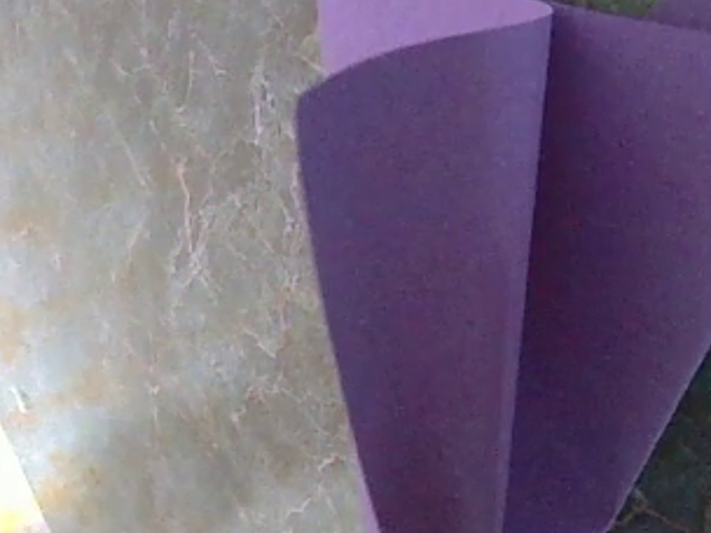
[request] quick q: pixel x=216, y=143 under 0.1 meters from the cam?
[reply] nope
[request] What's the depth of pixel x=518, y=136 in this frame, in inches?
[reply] Somewhere near 2.9 inches.
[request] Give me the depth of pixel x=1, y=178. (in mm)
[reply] Roughly 345 millimeters.
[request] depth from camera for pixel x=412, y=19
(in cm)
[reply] The depth is 10.6 centimeters.
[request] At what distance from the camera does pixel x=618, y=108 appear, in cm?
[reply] Pixel x=618, y=108 sits about 7.9 centimeters away.
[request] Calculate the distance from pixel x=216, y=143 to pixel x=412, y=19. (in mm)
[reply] I'd say 72 millimeters.
